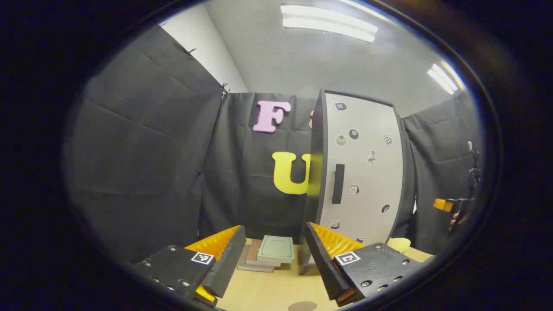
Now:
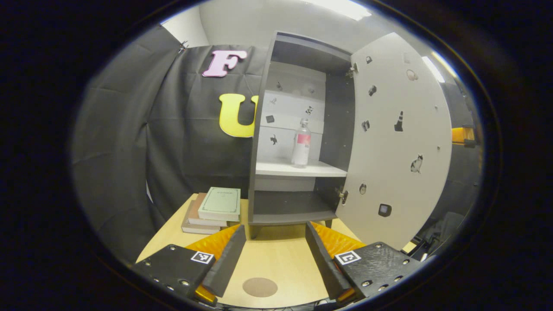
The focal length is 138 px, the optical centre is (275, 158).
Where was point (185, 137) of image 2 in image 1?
[240, 190]
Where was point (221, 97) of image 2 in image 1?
[274, 155]
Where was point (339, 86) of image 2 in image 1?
hidden
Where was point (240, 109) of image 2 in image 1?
[292, 167]
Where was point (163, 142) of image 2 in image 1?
[218, 192]
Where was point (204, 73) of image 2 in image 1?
[254, 127]
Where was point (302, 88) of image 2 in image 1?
hidden
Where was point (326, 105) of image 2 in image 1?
hidden
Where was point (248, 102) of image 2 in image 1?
[299, 160]
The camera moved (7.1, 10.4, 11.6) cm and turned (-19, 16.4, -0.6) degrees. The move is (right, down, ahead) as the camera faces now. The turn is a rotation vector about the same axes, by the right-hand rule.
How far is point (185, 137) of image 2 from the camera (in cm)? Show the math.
In image 1: (240, 190)
Lens distortion: too large to triangulate
Estimated depth ≈ 72.5 cm
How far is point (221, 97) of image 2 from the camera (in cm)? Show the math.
In image 1: (274, 155)
Lens distortion: too large to triangulate
Estimated depth ≈ 75.5 cm
